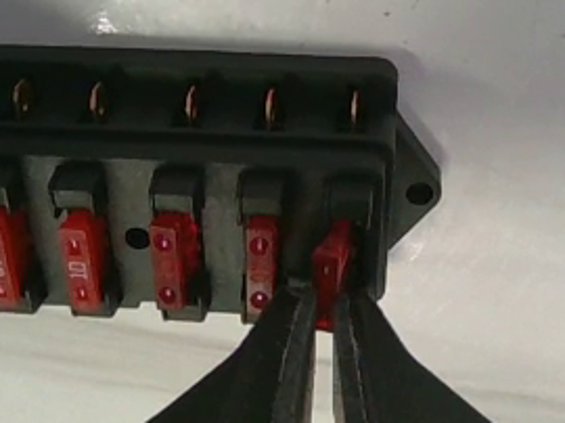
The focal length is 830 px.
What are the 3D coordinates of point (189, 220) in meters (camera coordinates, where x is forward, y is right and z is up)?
(0.144, -0.016, -0.002)

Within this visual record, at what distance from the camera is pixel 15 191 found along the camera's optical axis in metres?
0.146

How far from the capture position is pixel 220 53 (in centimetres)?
15.3

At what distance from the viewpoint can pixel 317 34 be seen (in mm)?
153

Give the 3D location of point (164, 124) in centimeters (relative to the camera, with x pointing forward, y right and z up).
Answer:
(14.7, -2.1, 1.5)

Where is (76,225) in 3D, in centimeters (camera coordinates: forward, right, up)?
(14.3, -3.5, -0.2)

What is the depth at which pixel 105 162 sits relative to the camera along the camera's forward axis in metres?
0.143

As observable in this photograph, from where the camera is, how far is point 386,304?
0.630ft

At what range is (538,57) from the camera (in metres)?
0.150

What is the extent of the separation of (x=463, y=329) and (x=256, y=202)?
0.257ft

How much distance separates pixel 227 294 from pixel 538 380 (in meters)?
0.091

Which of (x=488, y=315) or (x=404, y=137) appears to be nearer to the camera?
(x=404, y=137)

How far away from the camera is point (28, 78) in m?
0.153

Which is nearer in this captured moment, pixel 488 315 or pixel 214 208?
pixel 214 208

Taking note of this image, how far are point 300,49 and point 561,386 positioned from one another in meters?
0.110

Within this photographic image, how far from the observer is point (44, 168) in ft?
0.476

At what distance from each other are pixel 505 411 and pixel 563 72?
0.319 feet

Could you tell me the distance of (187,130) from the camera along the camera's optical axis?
14.5cm

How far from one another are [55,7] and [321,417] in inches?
3.82

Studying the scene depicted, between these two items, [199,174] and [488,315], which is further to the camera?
[488,315]
